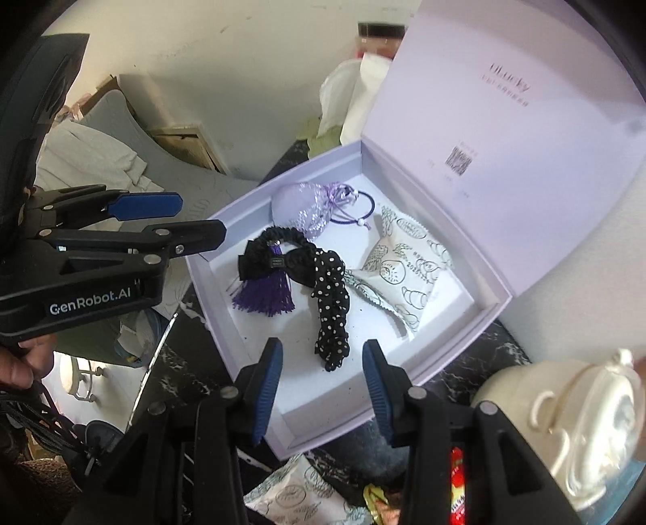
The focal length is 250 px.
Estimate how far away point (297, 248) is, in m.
0.249
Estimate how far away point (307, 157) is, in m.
0.330
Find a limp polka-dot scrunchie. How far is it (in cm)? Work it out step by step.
Pixel: (333, 347)
Opposite edges: (328, 251), (334, 369)
Apparent span = √((334 - 328)² + (369 - 251)²) = 118 px
True span ≈ 10.4 cm
Depth = focal length · true span / apparent span = 250 · 10.4 / 118 = 22.0 cm
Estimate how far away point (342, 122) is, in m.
0.303
